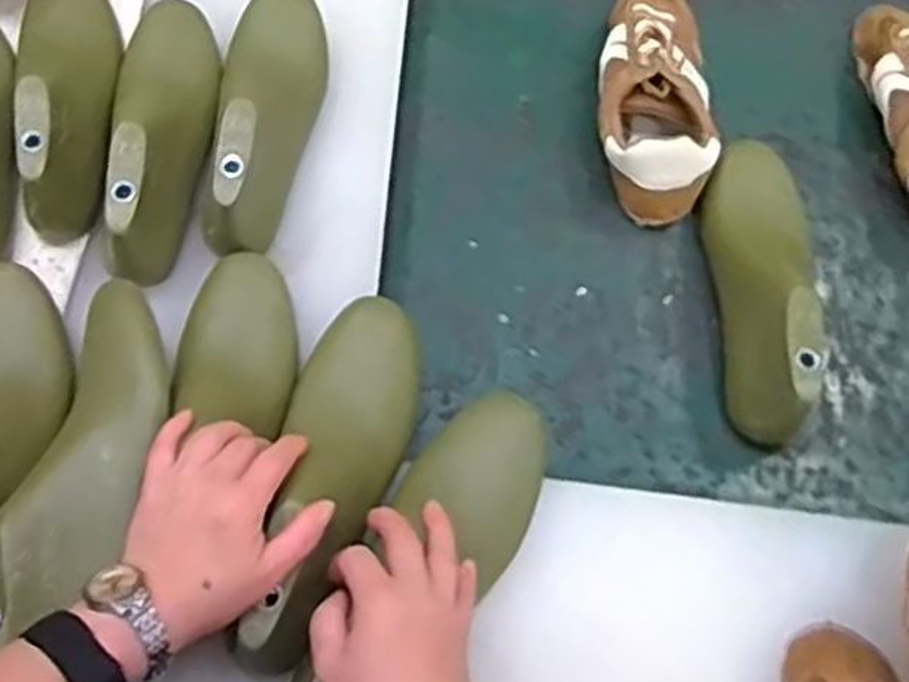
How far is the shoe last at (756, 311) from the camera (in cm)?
70.0
